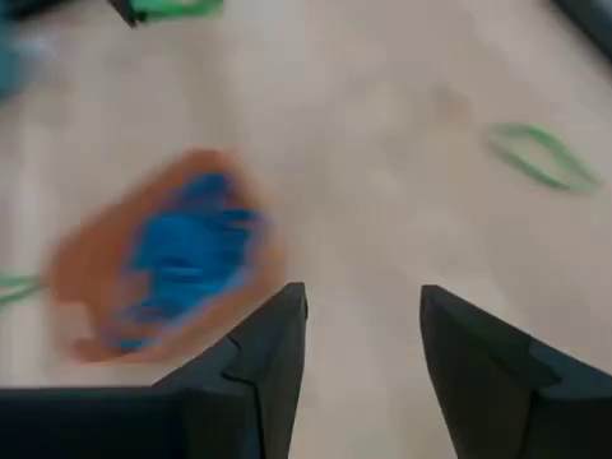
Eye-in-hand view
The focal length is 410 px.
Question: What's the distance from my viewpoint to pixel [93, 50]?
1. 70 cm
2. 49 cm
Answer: 2

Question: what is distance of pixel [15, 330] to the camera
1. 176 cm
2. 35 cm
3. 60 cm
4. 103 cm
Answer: 2

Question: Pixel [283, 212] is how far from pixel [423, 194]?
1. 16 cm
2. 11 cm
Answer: 2

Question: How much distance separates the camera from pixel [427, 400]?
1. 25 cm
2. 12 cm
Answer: 1

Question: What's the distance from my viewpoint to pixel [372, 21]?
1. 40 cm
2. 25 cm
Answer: 1

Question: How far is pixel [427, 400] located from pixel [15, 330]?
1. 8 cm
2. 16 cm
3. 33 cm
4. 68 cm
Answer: 3

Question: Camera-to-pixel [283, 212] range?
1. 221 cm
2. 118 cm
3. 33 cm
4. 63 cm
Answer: 3

